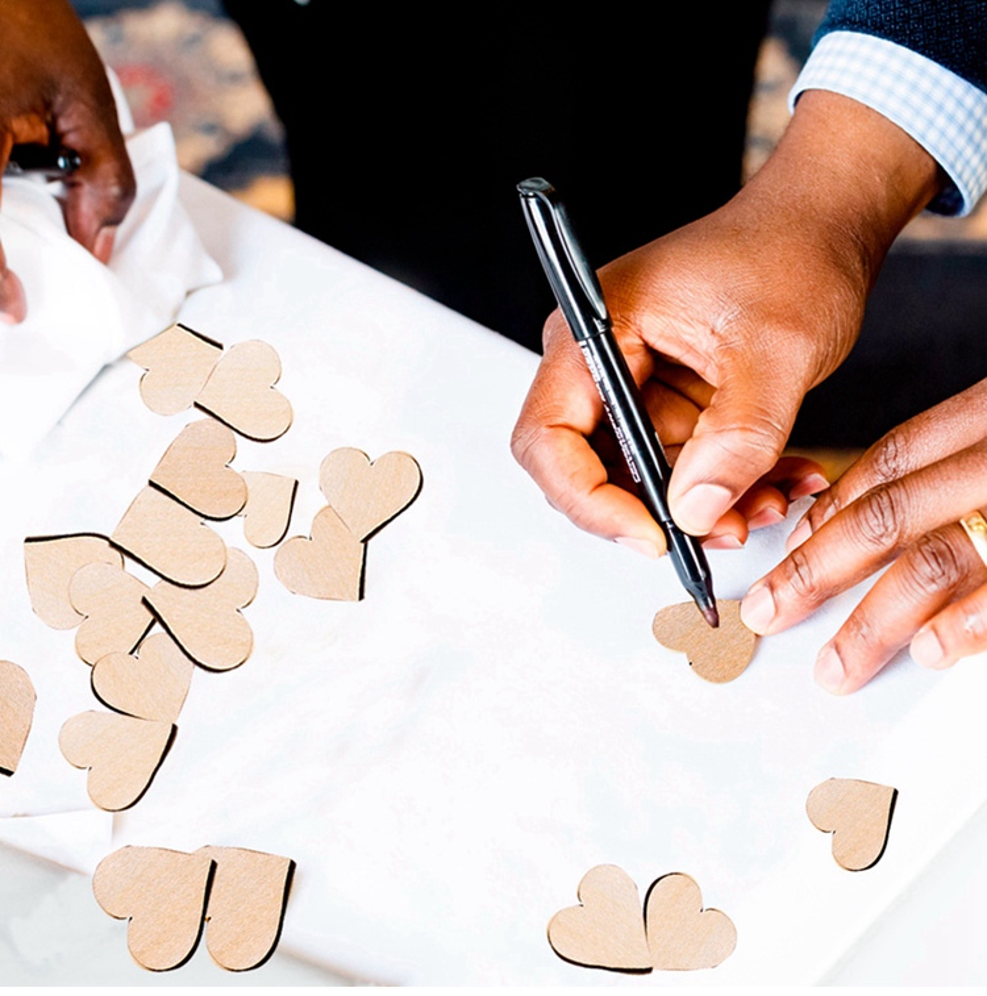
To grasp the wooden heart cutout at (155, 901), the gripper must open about 34 millimeters.
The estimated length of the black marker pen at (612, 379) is 137 millimeters.
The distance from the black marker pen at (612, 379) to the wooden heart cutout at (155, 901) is 192 millimeters.
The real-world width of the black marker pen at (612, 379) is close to 10 millimeters.
